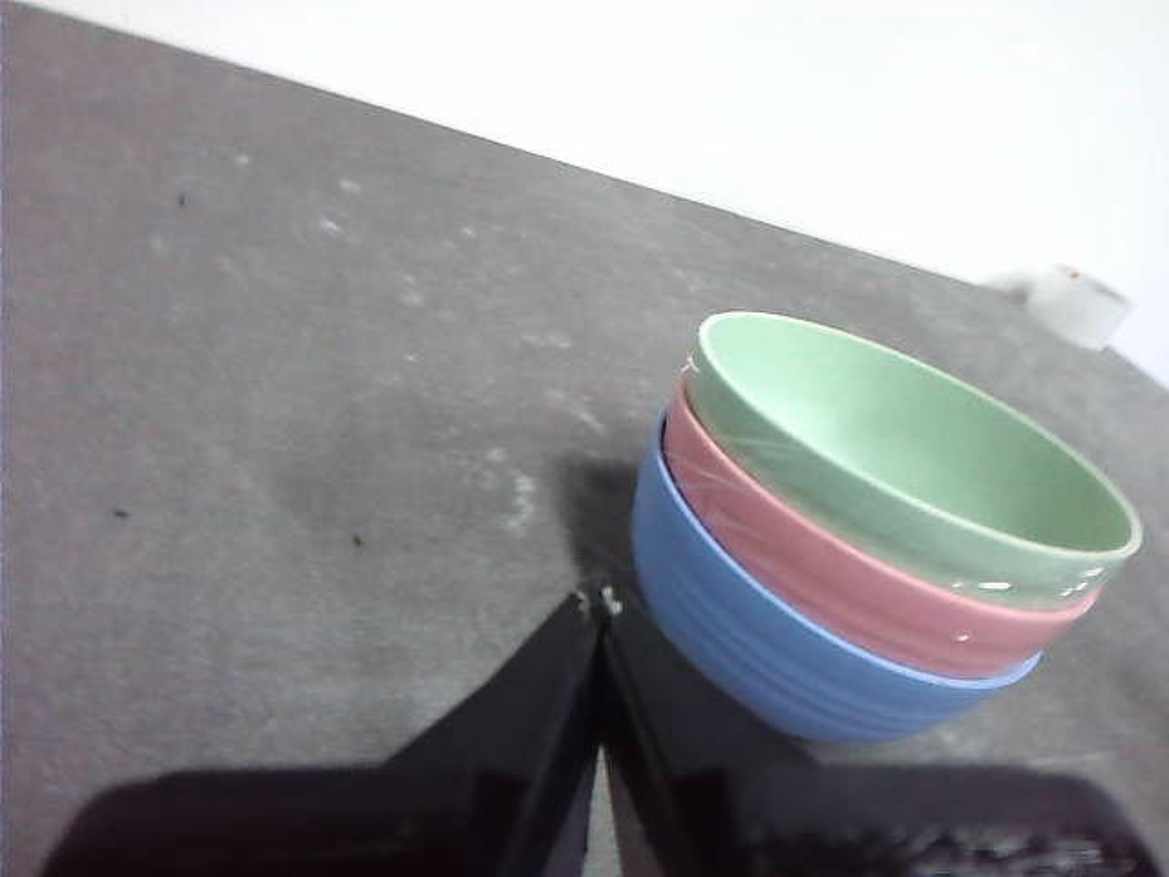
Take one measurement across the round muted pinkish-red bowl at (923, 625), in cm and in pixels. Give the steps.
Actual span ≈ 12.4 cm
Edges: (667, 462), (1040, 650)
Apparent span = √((1040 − 667)² + (650 − 462)²) = 418 px
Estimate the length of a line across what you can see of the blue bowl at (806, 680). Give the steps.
Actual span ≈ 11.8 cm
Edges: (633, 523), (949, 717)
Apparent span = √((949 − 633)² + (717 − 523)²) = 371 px
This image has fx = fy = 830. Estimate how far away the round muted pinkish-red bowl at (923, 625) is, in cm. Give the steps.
Depth = focal length × actual span ÷ apparent span = 830 × 12.4 ÷ 418 = 24.6 cm
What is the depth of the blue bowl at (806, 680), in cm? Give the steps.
Depth = focal length × actual span ÷ apparent span = 830 × 11.8 ÷ 371 = 26.4 cm
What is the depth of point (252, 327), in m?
0.376
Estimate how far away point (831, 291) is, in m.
0.785
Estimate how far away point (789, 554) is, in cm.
23.7
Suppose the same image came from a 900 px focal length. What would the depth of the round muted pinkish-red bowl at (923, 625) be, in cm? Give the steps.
Depth = focal length × actual span ÷ apparent span = 900 × 12.4 ÷ 418 = 26.7 cm
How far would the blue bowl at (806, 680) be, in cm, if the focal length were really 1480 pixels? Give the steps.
Depth = focal length × actual span ÷ apparent span = 1480 × 11.8 ÷ 371 = 47.1 cm
